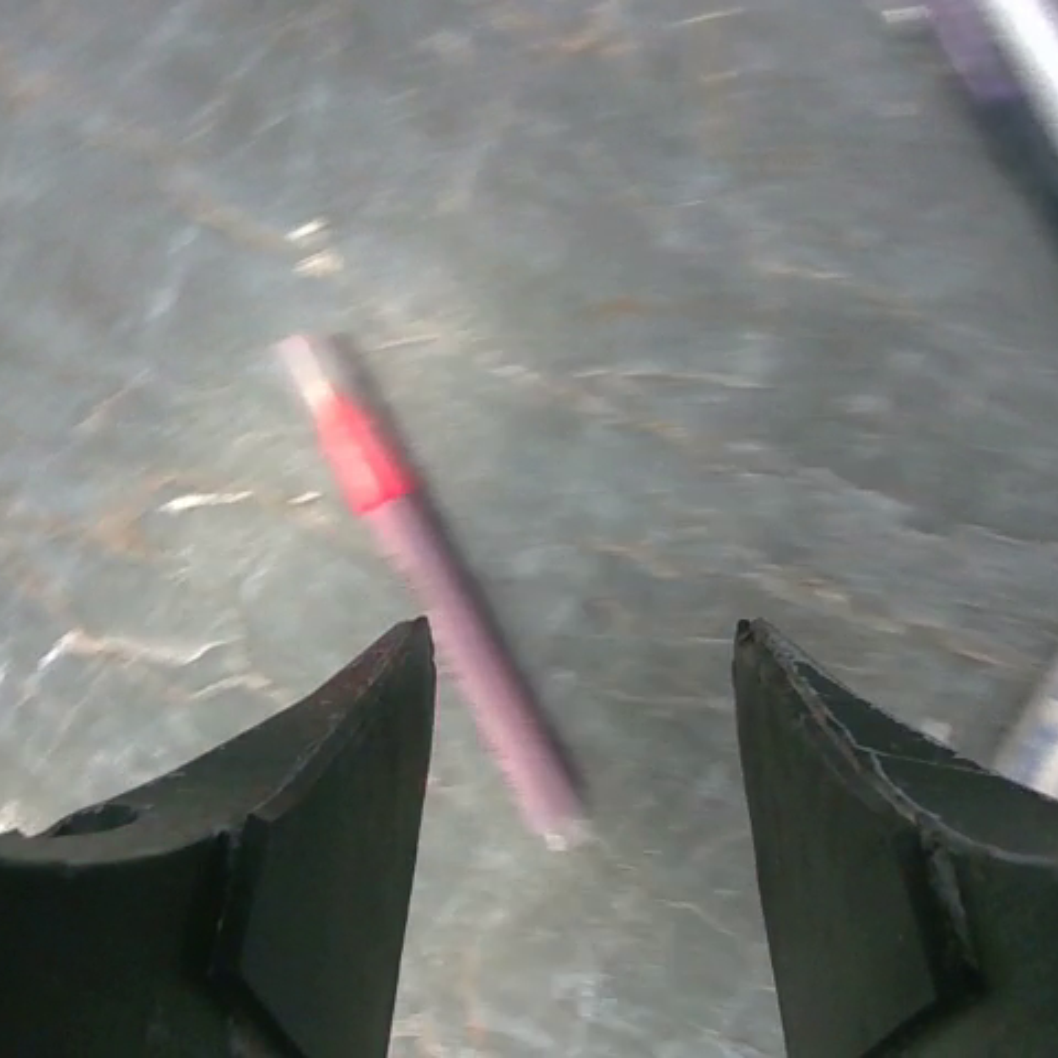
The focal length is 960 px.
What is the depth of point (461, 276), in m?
0.199
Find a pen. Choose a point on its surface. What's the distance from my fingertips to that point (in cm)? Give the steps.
Where the fingertips would meet: at (584, 639), depth ~ 15.0 cm
Pen: at (375, 479), depth ~ 20.1 cm
Ahead = object depth - fingertip depth = 20.1 - 15.0 = 5.1 cm
Right of the fingertips ~ -4.5 cm
Down from the fingertips ~ -2.8 cm
Straight-line distance = sqrt(ahead**2 + right**2 + down**2) = sqrt(5.1**2 + (-4.5)**2 + (-2.8)**2) = 7.4 cm
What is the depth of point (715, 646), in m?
0.201
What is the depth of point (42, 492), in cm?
20.9
